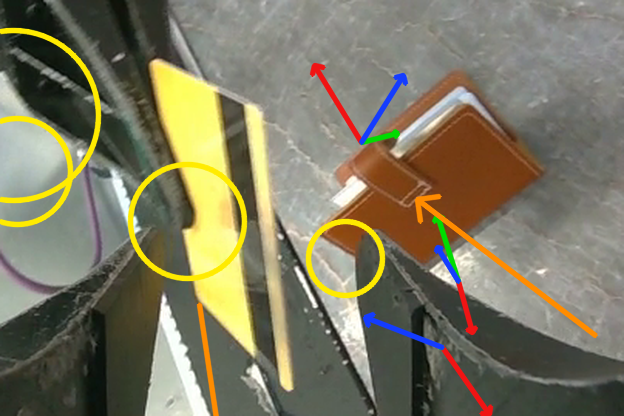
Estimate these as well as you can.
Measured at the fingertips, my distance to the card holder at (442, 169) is 7.7in.
